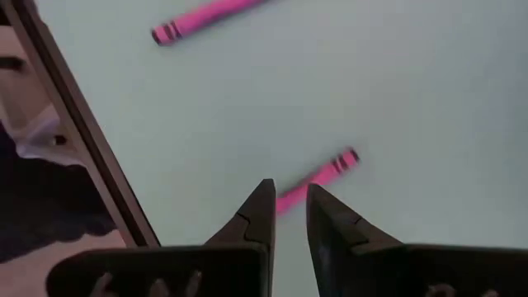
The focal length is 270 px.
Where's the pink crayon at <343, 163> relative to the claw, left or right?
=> right
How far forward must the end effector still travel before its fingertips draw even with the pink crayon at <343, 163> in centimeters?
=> 3.8
